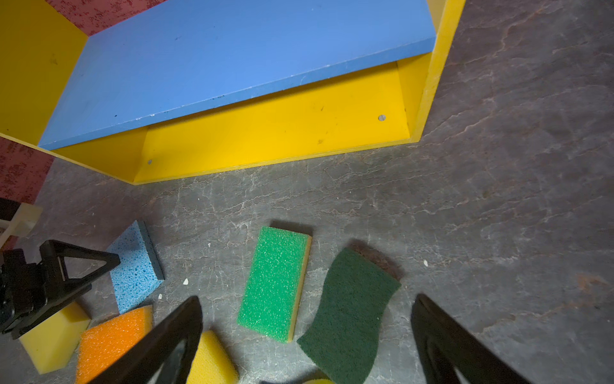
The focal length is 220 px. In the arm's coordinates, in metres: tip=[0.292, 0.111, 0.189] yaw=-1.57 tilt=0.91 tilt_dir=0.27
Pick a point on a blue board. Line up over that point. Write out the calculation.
Blue board: at (192, 56)
Going straight down, the gripper lands at: (348, 295)
Error right in the image ≈ -0.137 m
Error up in the image ≈ 0.236 m
Image right, in the arm's axes = (cos(yaw), sin(yaw)) = (cos(-1.57), sin(-1.57)) = (0.001, -1.000)
Image up, in the arm's axes = (-sin(yaw), cos(yaw)) = (1.000, 0.001)
Move = error right × image right + error up × image up = -0.137 × (0.001, -1.000) + 0.236 × (1.000, 0.001) = (0.236, 0.137) m
Goal = tip + move = (0.292, 0.111) + (0.236, 0.137) = (0.528, 0.248) m
Length of the move = √(0.236² + 0.137²) = 0.273 m
Lined up already (within 0.02 m)? 0.273 ≥ 0.02, so no
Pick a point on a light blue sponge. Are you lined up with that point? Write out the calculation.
Light blue sponge: at (137, 276)
Going straight down, the gripper lands at: (348, 295)
Error right in the image ≈ -0.324 m
Error up in the image ≈ 0.024 m
Image right, in the arm's axes = (cos(yaw), sin(yaw)) = (cos(-1.57), sin(-1.57)) = (0.001, -1.000)
Image up, in the arm's axes = (-sin(yaw), cos(yaw)) = (1.000, 0.001)
Move = error right × image right + error up × image up = -0.324 × (0.001, -1.000) + 0.024 × (1.000, 0.001) = (0.024, 0.324) m
Goal = tip + move = (0.292, 0.111) + (0.024, 0.324) = (0.316, 0.435) m
Length of the move = √(0.024² + 0.324²) = 0.325 m
Lined up (within 0.02 m)? 0.325 ≥ 0.02, so no
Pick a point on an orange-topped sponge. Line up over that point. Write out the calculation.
Orange-topped sponge: at (112, 338)
Going straight down, the gripper lands at: (348, 295)
Error right in the image ≈ -0.339 m
Error up in the image ≈ -0.053 m
Image right, in the arm's axes = (cos(yaw), sin(yaw)) = (cos(-1.57), sin(-1.57)) = (0.001, -1.000)
Image up, in the arm's axes = (-sin(yaw), cos(yaw)) = (1.000, 0.001)
Move = error right × image right + error up × image up = -0.339 × (0.001, -1.000) + (-0.053) × (1.000, 0.001) = (-0.053, 0.339) m
Goal = tip + move = (0.292, 0.111) + (-0.053, 0.339) = (0.239, 0.450) m
Length of the move = √((-0.053)² + 0.339²) = 0.343 m
Lined up already (within 0.02 m)? 0.343 ≥ 0.02, so no
